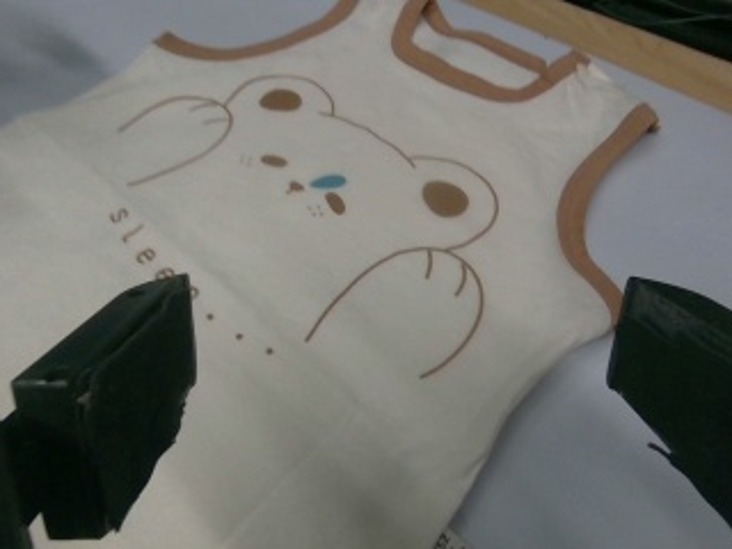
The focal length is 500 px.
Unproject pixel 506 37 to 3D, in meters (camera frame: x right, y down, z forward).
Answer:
(0.089, -0.151, 0.317)

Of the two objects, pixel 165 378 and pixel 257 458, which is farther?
pixel 257 458

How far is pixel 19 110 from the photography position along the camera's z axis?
0.862 ft

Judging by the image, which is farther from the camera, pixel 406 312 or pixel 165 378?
pixel 406 312

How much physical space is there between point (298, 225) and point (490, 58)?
173mm

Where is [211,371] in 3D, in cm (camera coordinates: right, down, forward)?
(-5.3, 3.4, 17.0)

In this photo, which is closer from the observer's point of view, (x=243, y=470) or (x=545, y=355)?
(x=243, y=470)

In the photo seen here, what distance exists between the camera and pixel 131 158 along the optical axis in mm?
238

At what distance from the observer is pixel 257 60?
293 millimetres

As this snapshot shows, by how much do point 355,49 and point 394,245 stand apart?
0.525 feet

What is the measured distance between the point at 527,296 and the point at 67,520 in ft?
0.55

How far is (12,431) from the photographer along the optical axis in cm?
5.9

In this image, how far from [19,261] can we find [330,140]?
0.485 feet

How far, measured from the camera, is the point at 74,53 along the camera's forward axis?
0.30 metres

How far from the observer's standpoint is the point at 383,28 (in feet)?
1.05

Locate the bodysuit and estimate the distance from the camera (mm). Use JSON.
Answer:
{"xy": [325, 261], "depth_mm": 202}

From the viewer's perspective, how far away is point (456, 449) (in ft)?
0.51

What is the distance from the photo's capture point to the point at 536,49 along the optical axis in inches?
12.14
